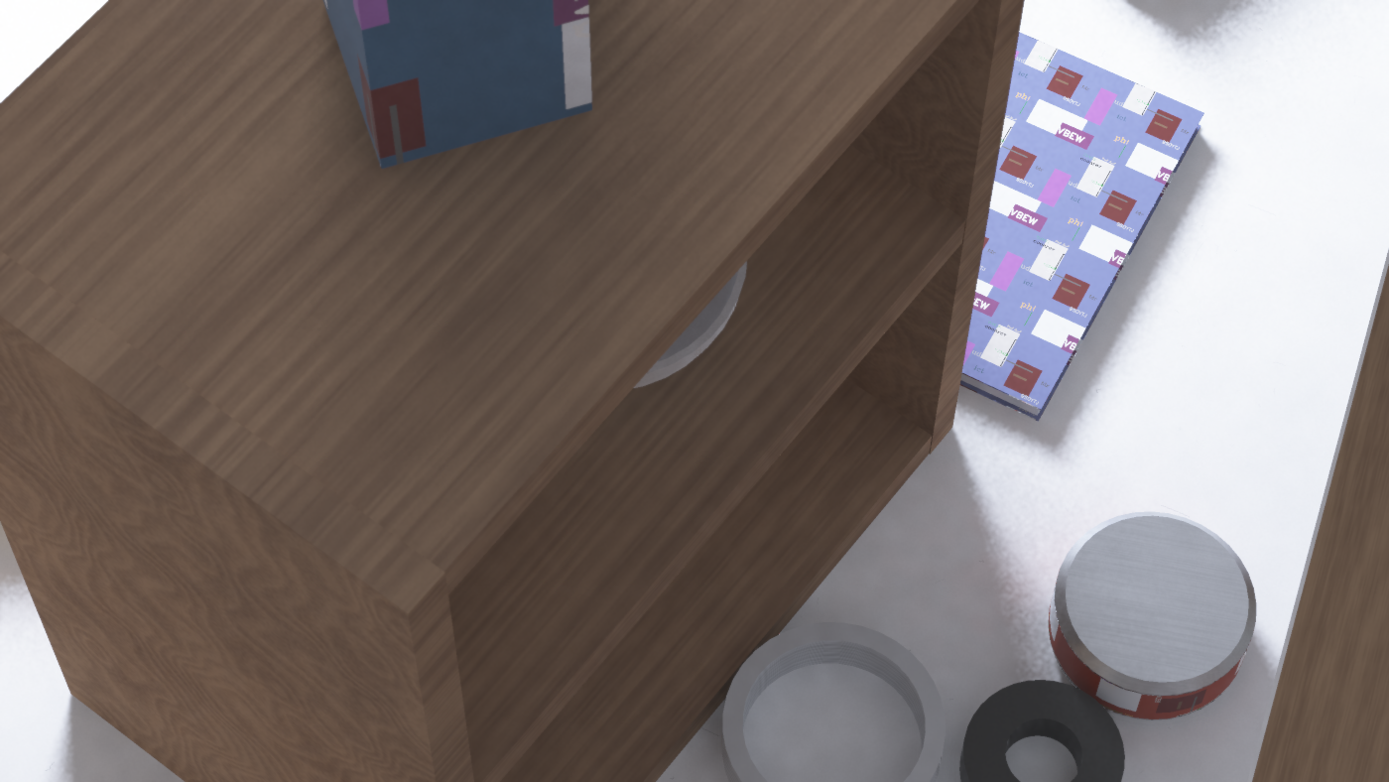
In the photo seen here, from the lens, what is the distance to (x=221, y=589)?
109.2 centimetres

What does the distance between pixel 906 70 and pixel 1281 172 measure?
0.464 m

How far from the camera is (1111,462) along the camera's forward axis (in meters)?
1.428

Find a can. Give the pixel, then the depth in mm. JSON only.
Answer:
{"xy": [1152, 615], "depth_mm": 1354}

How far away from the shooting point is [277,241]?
1.038 m

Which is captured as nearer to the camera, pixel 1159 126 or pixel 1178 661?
pixel 1178 661

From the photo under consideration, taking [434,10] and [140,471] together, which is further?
[140,471]

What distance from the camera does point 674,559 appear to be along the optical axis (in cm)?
118.5

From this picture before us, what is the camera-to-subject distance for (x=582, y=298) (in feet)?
3.375

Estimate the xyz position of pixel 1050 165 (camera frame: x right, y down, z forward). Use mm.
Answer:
(164, -104, 1488)

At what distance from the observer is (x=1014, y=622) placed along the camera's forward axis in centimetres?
139.0

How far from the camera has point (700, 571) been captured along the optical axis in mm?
1382

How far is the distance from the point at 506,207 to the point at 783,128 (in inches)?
3.74

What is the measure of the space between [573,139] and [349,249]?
83 mm

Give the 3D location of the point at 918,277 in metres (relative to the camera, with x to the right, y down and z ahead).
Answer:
(0.086, -0.044, 1.245)

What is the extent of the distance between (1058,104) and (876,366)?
0.606ft

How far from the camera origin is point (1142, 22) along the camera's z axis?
1.541 meters

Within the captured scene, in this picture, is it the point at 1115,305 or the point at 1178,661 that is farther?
the point at 1115,305
